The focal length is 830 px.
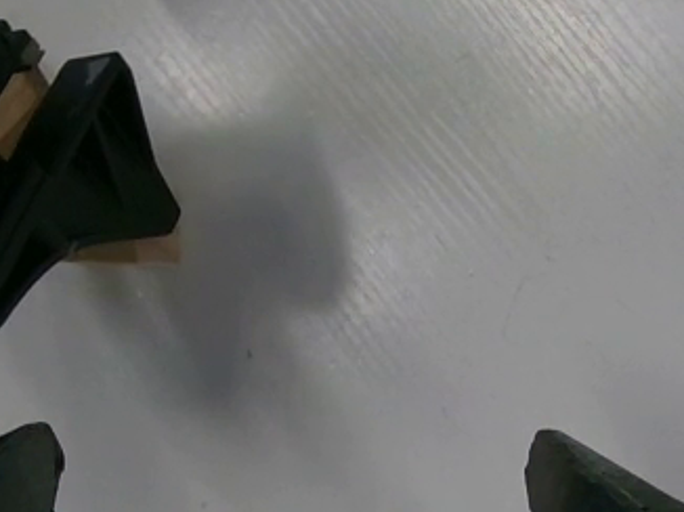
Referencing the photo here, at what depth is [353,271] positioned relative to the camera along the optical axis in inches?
12.42

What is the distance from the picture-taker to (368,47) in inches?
12.43

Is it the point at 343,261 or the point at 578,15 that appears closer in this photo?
the point at 578,15

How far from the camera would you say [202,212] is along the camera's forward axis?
34.1cm

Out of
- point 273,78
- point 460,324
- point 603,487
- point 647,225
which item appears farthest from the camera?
point 273,78

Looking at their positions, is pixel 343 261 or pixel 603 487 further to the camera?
pixel 343 261

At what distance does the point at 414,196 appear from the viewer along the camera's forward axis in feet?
1.008

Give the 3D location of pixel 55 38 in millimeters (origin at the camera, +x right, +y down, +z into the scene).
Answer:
(-126, -95, 370)

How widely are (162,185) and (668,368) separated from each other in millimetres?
190

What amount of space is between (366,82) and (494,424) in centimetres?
13.4

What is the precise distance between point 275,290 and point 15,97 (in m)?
0.121

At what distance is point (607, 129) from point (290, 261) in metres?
0.125

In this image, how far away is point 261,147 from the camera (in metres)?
0.331

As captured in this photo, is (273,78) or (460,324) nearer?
(460,324)

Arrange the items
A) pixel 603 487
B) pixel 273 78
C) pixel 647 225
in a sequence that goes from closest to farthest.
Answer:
pixel 603 487, pixel 647 225, pixel 273 78

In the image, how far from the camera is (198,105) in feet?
1.123

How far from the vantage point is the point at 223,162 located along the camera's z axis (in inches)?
13.29

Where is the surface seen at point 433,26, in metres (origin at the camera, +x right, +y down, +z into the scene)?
(0.032, -0.082, 0.306)

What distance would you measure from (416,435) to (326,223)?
87 millimetres

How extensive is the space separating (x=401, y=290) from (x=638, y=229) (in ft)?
0.278

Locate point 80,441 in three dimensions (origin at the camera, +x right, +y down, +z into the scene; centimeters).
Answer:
(-11.8, 8.4, 36.3)

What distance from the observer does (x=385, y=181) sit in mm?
312

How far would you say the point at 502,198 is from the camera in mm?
295
